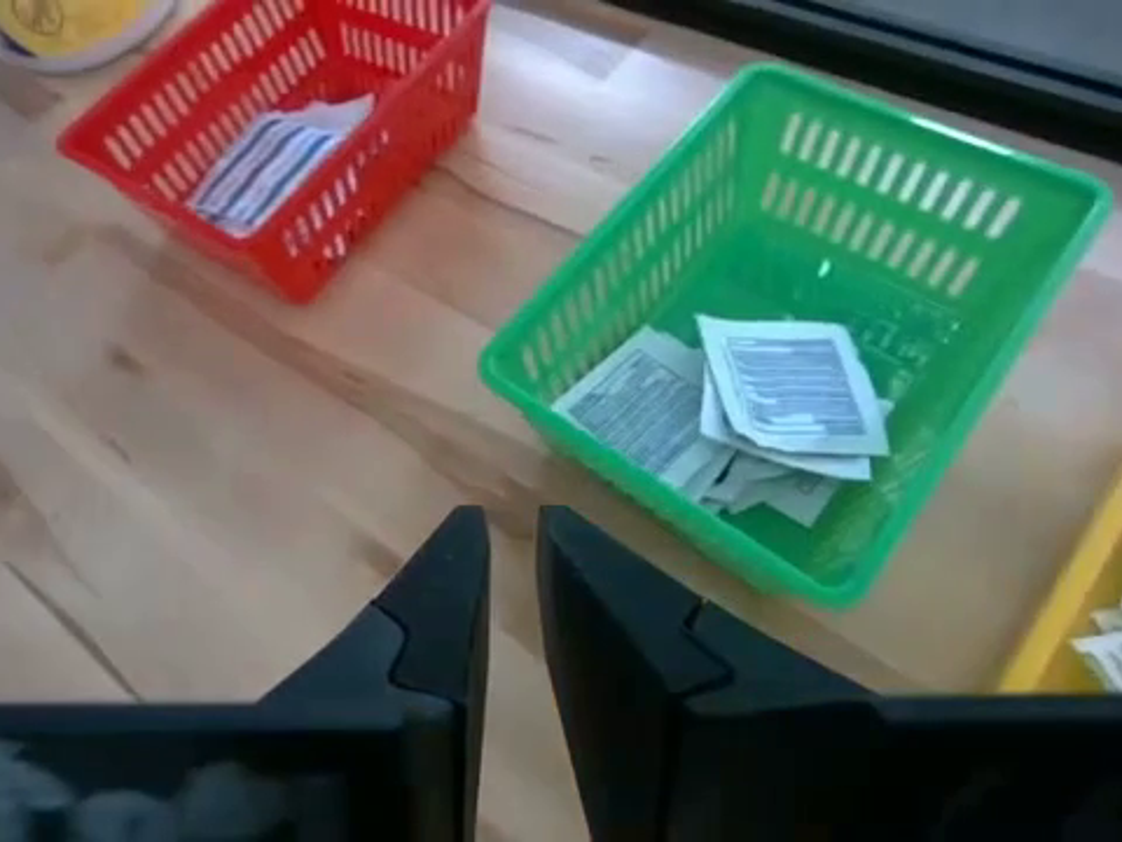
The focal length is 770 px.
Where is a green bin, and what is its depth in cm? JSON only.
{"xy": [823, 209], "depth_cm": 26.9}
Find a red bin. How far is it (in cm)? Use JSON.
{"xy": [267, 54], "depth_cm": 34.7}
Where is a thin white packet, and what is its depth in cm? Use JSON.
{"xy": [793, 382], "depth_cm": 23.2}
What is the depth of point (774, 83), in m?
0.251
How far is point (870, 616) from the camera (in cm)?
21.9
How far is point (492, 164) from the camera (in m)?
0.329
